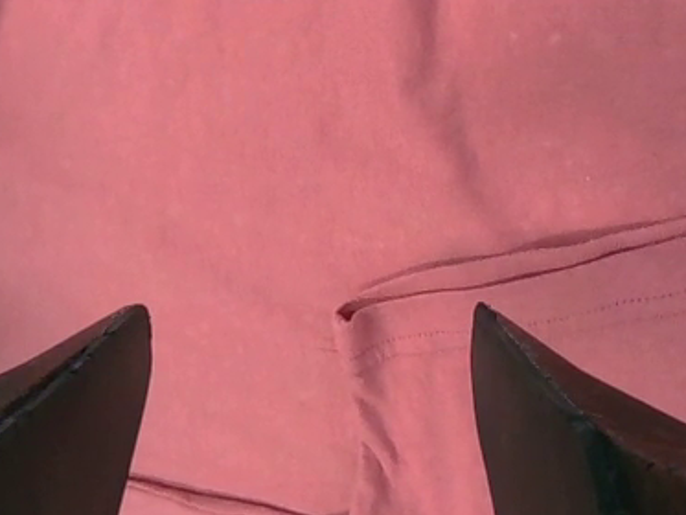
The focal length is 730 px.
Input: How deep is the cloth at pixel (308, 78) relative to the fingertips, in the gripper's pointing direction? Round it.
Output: 11 centimetres forward.
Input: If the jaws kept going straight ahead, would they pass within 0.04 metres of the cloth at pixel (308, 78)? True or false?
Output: true
